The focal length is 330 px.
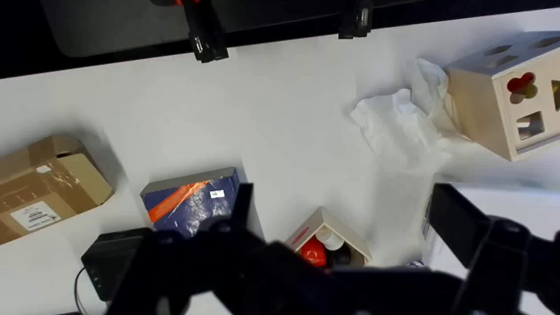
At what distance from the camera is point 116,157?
0.64 meters

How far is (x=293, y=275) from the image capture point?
0.09m

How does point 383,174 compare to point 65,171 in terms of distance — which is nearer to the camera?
point 65,171

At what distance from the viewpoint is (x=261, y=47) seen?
1.847ft

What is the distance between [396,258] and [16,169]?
28.96 inches

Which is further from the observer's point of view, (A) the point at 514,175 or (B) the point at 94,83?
(A) the point at 514,175

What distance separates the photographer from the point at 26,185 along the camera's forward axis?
54.4 centimetres

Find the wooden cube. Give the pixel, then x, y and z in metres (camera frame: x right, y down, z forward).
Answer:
(483, 109), at (0.301, -0.071, 0.486)

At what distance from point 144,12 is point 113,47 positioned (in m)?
0.08

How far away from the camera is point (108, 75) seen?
0.58 m

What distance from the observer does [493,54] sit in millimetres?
515

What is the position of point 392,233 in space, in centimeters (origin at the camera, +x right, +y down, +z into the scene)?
(23.6, 16.0, 68.7)

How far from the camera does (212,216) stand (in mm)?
621

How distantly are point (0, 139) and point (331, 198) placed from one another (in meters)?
0.65

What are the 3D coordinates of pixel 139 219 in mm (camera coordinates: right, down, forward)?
(-295, 131, 686)

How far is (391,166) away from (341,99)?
0.17 m

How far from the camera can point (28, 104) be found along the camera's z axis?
1.983 feet

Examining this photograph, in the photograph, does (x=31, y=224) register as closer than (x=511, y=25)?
No
